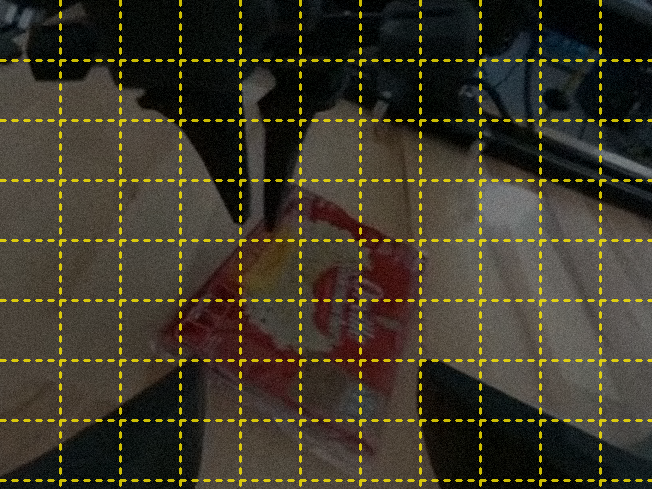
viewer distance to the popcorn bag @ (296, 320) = 26.2 cm
